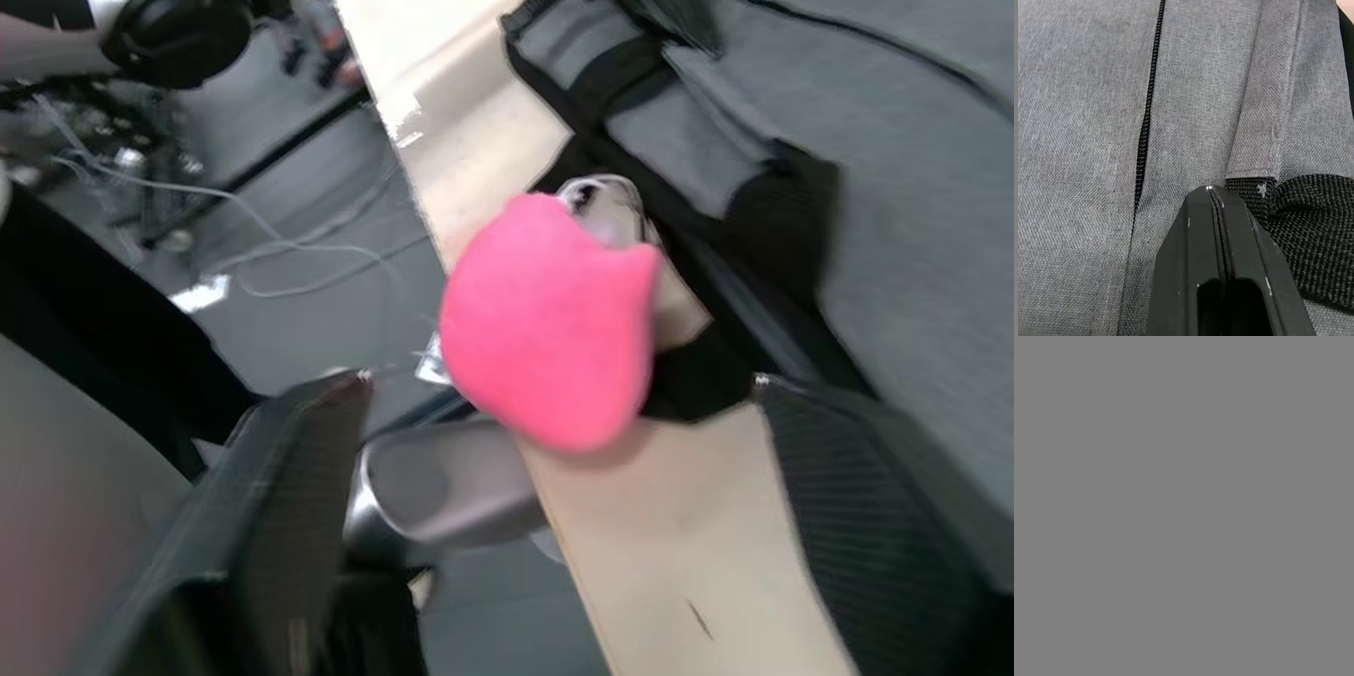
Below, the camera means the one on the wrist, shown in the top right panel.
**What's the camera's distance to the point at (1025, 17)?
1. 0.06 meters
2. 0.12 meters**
2. 0.12 meters

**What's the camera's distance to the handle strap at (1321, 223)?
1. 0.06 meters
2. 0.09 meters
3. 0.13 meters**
2. 0.09 meters

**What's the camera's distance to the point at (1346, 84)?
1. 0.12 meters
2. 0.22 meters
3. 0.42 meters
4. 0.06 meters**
1. 0.12 meters

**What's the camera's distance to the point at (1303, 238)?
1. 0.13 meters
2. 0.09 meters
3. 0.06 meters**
2. 0.09 meters

